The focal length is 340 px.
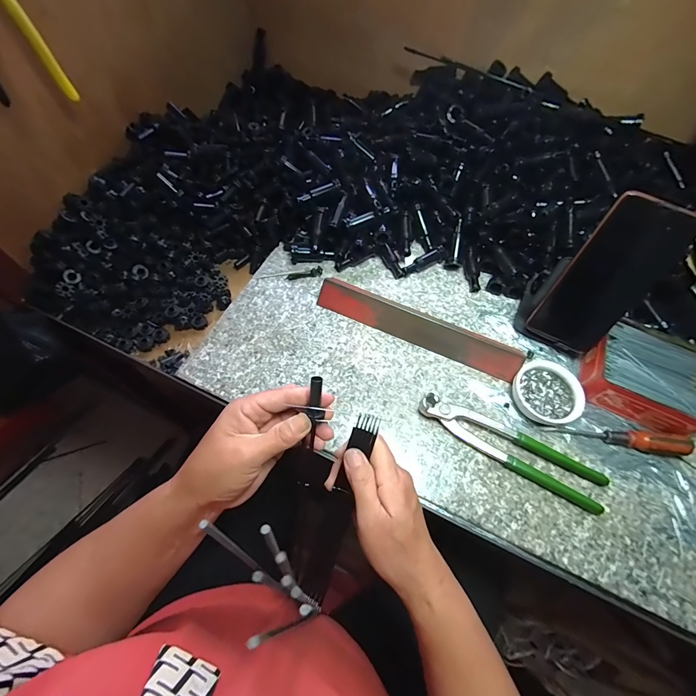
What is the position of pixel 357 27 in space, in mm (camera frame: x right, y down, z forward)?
(16, -550, 591)

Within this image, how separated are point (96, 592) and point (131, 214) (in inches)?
17.15

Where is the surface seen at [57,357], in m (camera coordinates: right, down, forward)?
(-0.408, 0.014, 0.484)

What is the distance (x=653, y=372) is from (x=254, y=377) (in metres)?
0.457

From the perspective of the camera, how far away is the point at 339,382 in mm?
404

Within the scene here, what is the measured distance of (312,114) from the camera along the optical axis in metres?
0.571

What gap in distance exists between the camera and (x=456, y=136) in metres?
0.498

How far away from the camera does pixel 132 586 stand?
27.5 centimetres

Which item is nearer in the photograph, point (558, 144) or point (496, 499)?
point (496, 499)

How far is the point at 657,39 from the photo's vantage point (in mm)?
444

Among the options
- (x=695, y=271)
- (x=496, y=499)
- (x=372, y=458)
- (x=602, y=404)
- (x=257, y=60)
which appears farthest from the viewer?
(x=257, y=60)

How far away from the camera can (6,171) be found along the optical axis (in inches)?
15.77

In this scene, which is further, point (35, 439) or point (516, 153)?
point (35, 439)

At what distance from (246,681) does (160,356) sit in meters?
0.338

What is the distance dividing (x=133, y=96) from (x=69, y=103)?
0.336 ft

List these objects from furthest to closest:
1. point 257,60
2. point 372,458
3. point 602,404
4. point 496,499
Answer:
point 257,60
point 602,404
point 496,499
point 372,458

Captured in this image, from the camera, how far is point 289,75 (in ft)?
2.177

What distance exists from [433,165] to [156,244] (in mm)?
406

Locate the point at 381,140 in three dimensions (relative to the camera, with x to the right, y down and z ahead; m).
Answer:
(0.050, -0.309, 0.512)

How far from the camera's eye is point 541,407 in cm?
38.8

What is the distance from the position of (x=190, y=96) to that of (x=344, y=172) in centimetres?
34.1

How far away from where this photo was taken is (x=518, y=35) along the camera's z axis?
495mm

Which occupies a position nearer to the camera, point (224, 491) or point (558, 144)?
point (224, 491)
